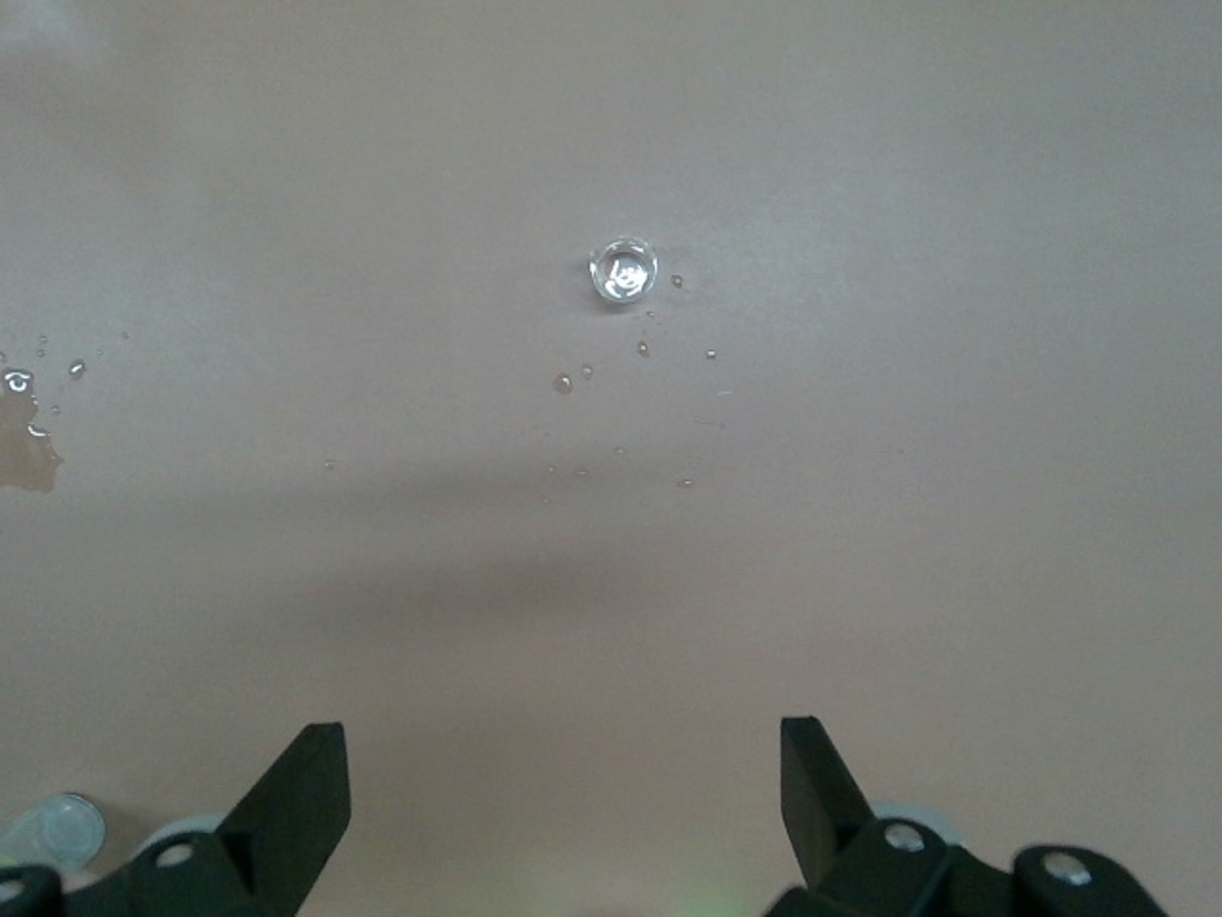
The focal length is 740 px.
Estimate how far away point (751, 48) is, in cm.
58.9
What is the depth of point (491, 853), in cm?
70.2
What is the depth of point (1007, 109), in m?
0.591
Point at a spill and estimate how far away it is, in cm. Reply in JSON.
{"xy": [27, 457], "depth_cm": 65.3}
